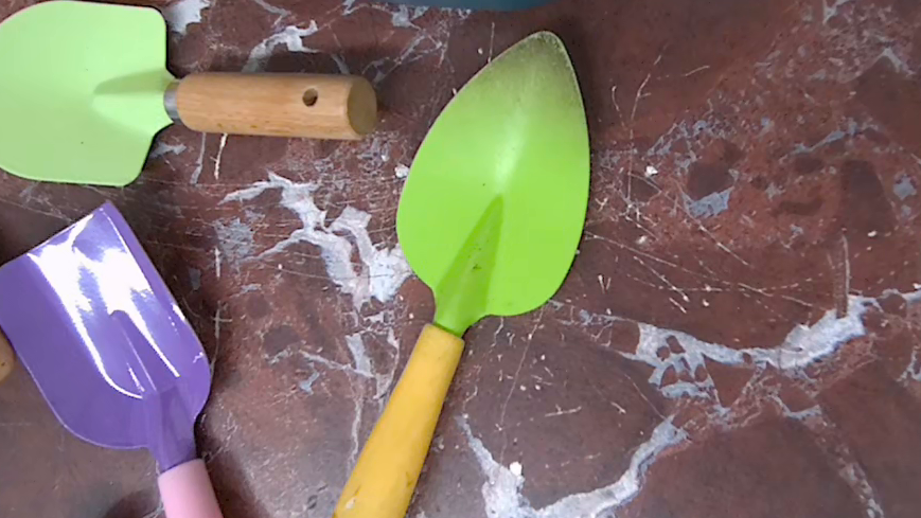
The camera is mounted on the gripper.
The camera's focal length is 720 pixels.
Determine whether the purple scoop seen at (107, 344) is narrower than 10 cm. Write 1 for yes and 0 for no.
1
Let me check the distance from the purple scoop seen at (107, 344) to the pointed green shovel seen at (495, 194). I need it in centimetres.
16.6 cm
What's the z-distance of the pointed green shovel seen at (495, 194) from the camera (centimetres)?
28.4 cm
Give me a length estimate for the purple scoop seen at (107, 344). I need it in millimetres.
100 mm
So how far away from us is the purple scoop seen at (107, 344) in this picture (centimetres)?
28.8 cm
